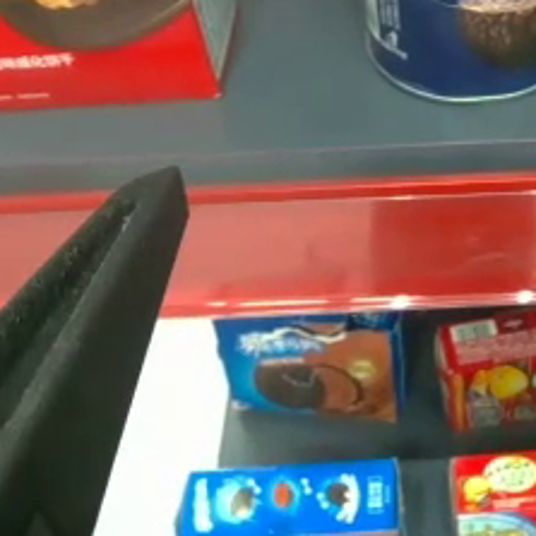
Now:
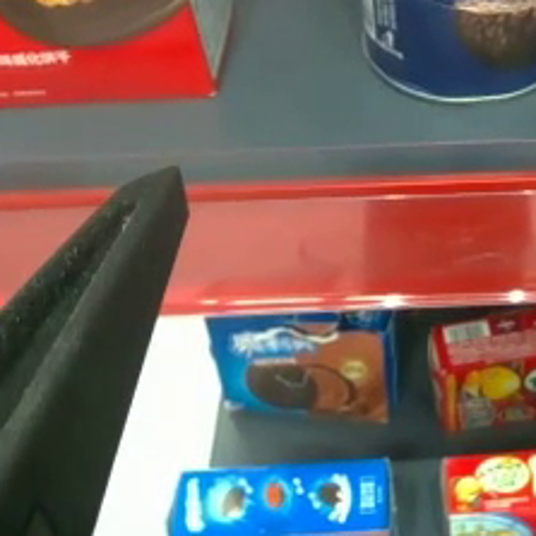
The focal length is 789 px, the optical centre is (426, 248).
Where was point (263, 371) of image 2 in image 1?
[270, 371]
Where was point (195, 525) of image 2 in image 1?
[204, 525]
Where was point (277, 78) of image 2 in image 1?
[281, 78]
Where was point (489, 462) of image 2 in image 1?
[497, 462]
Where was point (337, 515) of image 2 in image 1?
[345, 515]
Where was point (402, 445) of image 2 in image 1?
[410, 445]
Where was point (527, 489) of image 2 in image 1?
[535, 488]
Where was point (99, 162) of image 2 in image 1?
[104, 164]
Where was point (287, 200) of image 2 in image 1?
[291, 201]
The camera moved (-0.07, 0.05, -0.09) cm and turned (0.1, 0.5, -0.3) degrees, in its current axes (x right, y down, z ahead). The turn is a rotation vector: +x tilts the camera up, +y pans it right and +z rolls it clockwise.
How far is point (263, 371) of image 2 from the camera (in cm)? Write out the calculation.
In image 1: (270, 371)
Lens distortion: small
With the camera's turn undone = (270, 371) rotated by (-0.1, -0.5, 0.3) degrees = (262, 372)
Parallax in x = 262 - 263 = -1 px, too small to triangulate
Depth by eye ~ 56.3 cm
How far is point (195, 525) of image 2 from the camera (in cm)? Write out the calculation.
In image 1: (204, 525)
Lens distortion: small
With the camera's turn undone = (204, 525) rotated by (-0.1, -0.5, 0.3) degrees = (195, 526)
Parallax in y = 526 - 525 = 1 px, too small to triangulate
Depth by eye ~ 46.6 cm
